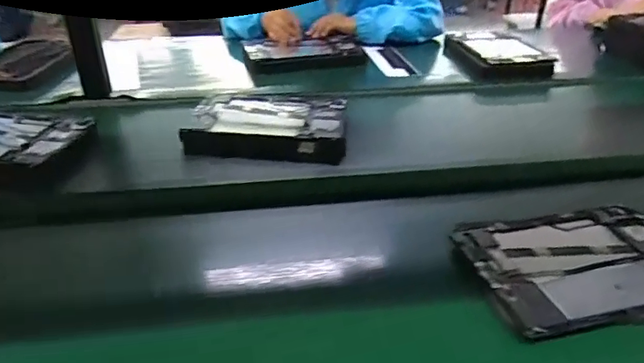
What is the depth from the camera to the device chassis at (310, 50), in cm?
104.6
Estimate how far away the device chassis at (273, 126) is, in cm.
80.0
